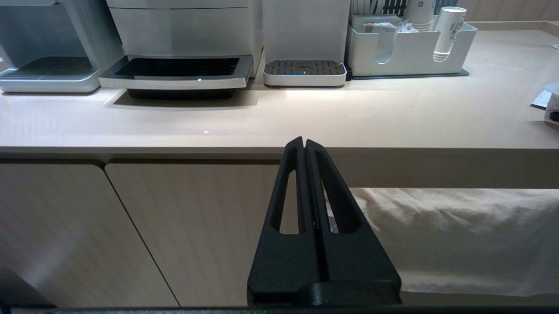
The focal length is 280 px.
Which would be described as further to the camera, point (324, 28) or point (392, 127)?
point (324, 28)

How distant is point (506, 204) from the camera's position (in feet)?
2.49

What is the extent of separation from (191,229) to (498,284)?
83.6cm

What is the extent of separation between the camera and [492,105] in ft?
1.87

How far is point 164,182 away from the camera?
51.7 centimetres

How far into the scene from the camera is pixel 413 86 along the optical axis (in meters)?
0.64

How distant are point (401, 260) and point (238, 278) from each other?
460 millimetres

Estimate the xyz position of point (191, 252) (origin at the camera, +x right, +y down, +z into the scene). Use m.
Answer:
(-0.209, 0.219, 0.672)

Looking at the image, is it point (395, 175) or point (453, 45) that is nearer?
point (395, 175)

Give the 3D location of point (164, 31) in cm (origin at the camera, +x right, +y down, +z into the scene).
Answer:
(-24.3, -27.2, 59.9)

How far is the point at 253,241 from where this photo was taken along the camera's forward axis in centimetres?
63.5

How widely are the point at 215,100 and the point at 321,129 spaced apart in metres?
0.23

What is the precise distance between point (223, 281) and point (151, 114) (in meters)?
0.47

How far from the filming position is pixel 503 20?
0.97m

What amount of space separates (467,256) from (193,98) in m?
0.83

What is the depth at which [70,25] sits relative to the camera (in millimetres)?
663

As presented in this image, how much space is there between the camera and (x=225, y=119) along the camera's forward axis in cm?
53.8

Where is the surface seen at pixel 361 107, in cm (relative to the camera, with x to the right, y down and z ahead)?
(16.3, -10.6, 56.8)

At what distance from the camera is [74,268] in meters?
0.75

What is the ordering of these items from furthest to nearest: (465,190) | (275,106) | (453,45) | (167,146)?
(465,190), (453,45), (275,106), (167,146)

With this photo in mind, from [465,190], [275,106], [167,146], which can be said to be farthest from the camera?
[465,190]

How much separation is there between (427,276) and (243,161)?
65.4 cm

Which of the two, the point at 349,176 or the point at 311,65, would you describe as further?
the point at 311,65
